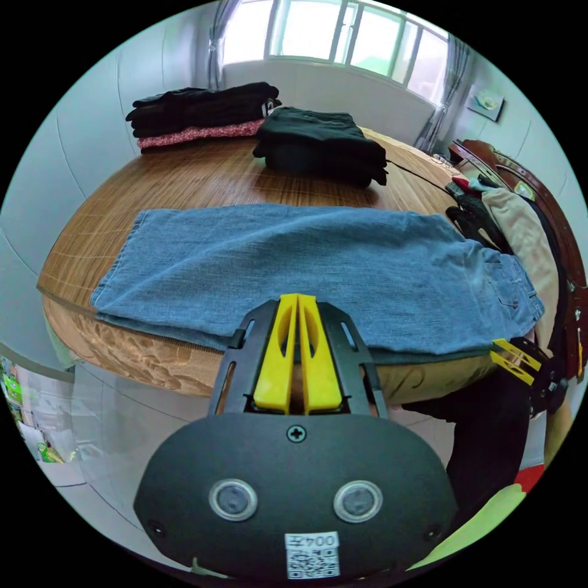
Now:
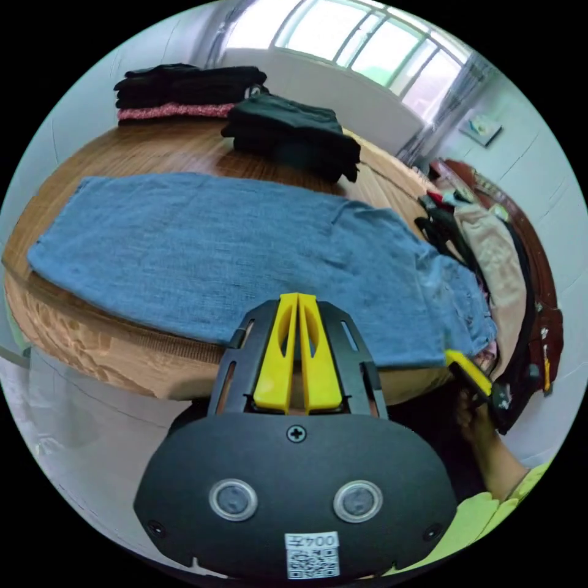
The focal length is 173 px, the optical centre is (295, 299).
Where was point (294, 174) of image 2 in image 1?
[328, 185]
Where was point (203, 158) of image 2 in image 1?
[242, 179]
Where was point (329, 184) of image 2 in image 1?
[361, 189]
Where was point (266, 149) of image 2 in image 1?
[297, 164]
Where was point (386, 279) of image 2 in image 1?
[427, 277]
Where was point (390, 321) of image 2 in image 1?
[434, 316]
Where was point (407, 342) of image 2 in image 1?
[450, 334]
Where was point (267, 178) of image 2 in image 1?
[305, 193]
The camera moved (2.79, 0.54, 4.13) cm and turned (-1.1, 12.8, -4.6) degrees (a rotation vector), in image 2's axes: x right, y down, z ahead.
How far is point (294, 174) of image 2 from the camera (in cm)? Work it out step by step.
In image 1: (328, 185)
Lens distortion: too large to triangulate
Estimated depth ≈ 39.9 cm
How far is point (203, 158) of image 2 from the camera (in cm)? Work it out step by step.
In image 1: (242, 179)
Lens distortion: too large to triangulate
Estimated depth ≈ 31.7 cm
